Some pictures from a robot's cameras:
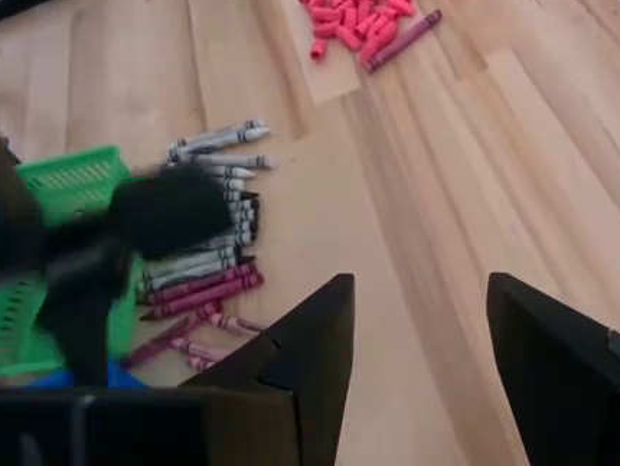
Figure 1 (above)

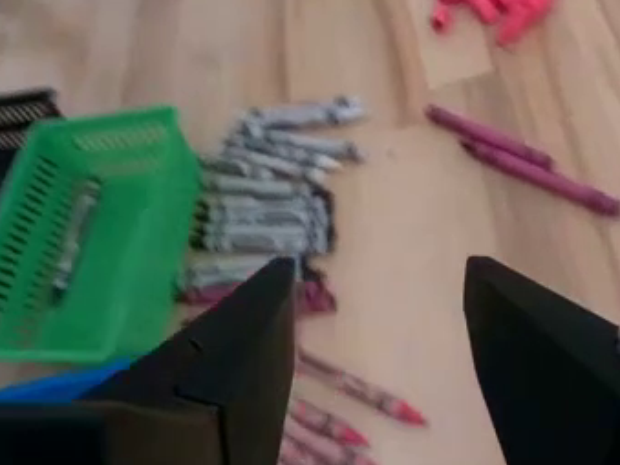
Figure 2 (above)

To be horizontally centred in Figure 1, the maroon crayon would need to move left.
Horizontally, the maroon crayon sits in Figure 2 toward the right.
